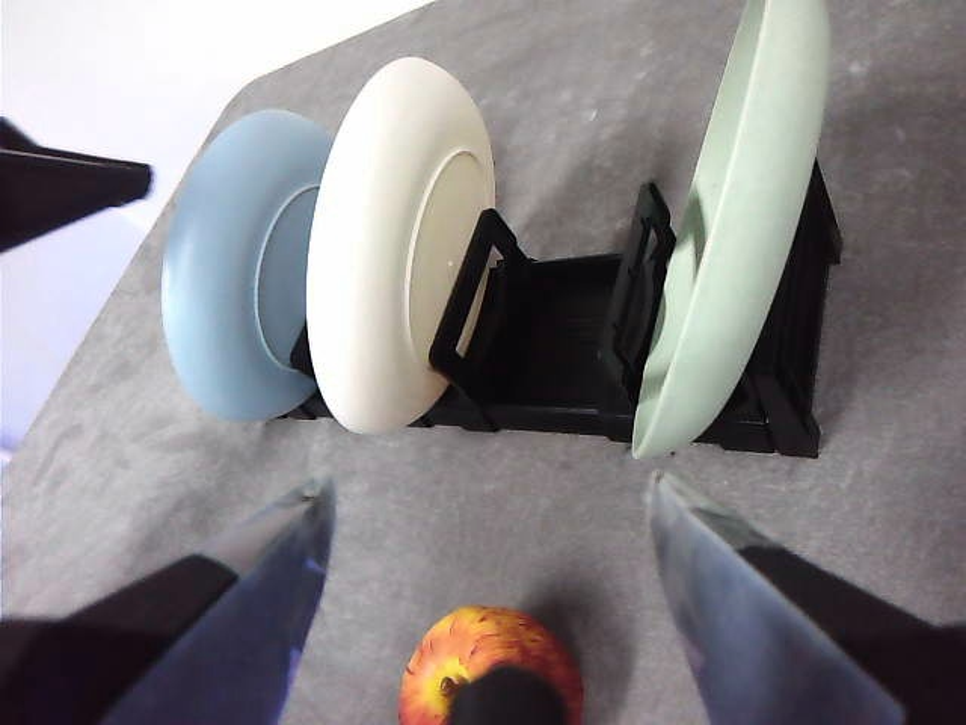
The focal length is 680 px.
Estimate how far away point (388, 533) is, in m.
0.416
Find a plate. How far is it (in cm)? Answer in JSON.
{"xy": [408, 188], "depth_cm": 29.9}
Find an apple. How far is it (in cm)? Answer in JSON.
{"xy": [474, 641], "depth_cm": 27.7}
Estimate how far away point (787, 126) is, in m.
0.191
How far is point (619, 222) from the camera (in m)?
0.445
